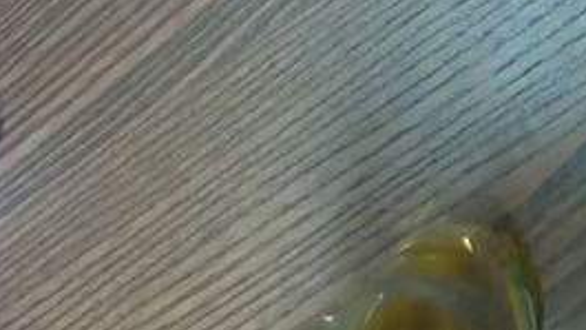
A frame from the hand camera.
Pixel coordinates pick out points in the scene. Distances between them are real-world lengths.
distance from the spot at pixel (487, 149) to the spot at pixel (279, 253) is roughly 7 cm
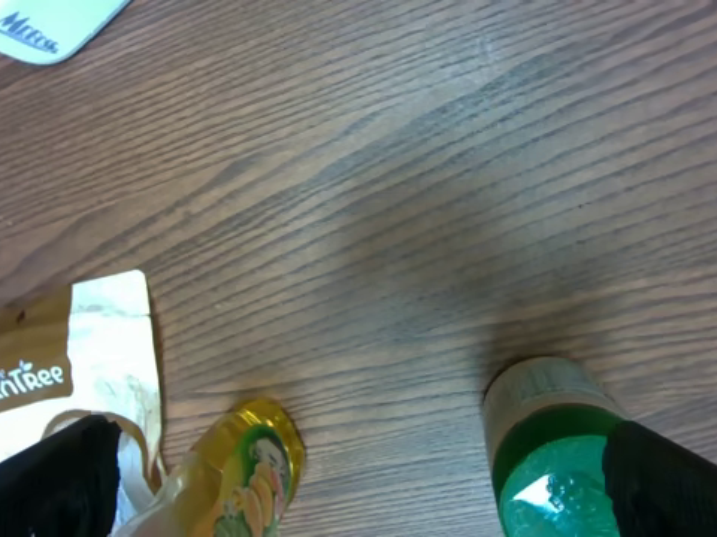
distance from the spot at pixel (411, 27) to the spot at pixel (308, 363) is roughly 19 cm
